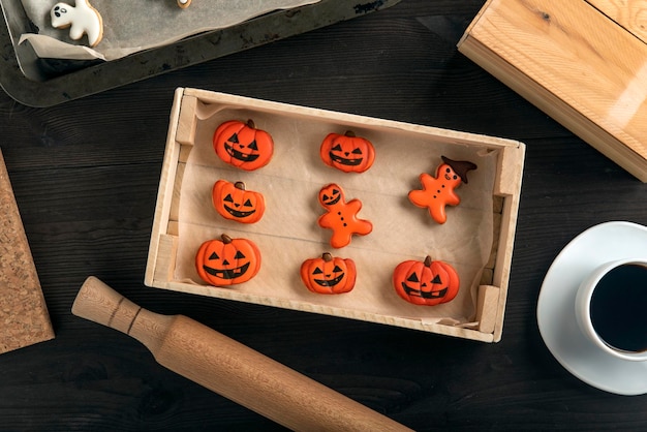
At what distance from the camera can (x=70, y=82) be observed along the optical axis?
0.77 meters

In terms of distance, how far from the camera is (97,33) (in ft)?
2.50

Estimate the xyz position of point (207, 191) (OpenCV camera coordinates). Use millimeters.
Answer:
(-145, -30, 730)

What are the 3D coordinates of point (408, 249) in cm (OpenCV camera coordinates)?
(11, 4, 73)

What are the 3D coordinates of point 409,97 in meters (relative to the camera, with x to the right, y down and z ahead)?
(0.12, -0.16, 0.79)

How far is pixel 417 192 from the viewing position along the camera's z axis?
71 cm

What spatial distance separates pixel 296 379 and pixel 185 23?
0.48 metres

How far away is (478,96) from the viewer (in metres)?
0.79

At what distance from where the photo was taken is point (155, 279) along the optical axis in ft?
2.15

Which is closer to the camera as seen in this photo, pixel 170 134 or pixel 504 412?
pixel 170 134

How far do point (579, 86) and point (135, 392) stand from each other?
2.26ft

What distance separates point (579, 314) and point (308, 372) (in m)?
0.35

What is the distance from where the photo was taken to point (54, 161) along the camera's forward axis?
794 millimetres

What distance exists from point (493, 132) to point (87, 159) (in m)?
0.55

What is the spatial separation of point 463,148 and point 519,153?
0.24ft

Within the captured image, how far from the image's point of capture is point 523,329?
30.8 inches

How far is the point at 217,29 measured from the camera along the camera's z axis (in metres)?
0.75

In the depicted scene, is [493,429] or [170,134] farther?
[493,429]

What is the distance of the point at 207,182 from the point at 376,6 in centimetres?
32

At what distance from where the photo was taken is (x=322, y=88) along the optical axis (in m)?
0.79
